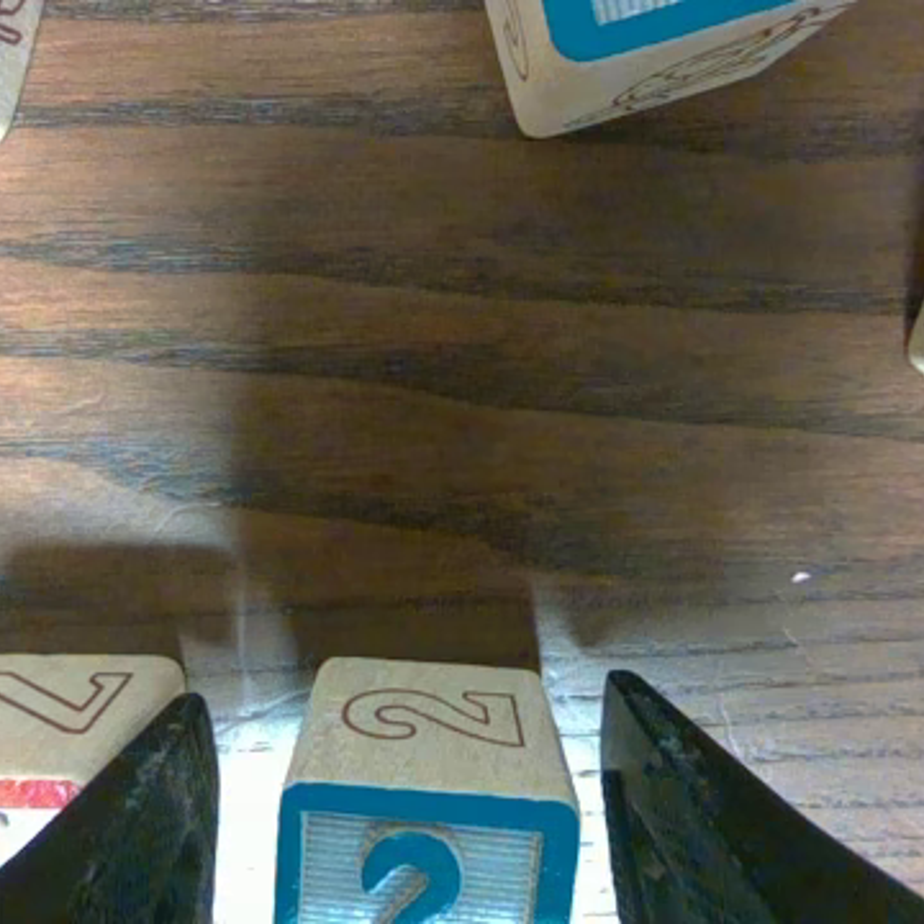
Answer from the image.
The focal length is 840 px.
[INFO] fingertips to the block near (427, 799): 18 millimeters
